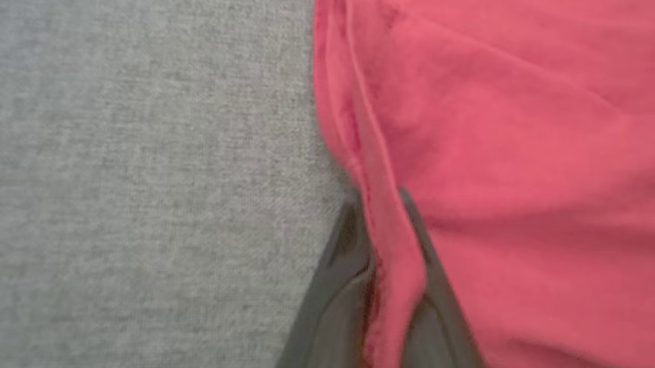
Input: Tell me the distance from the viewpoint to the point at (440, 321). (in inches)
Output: ~2.7 inches
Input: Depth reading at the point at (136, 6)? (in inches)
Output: ~4.5 inches
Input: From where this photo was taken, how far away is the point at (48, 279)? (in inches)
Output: ~3.4 inches
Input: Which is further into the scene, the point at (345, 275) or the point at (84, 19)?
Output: the point at (84, 19)
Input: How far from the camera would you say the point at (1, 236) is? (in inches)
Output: ~3.5 inches
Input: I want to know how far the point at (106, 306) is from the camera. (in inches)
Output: ~3.4 inches
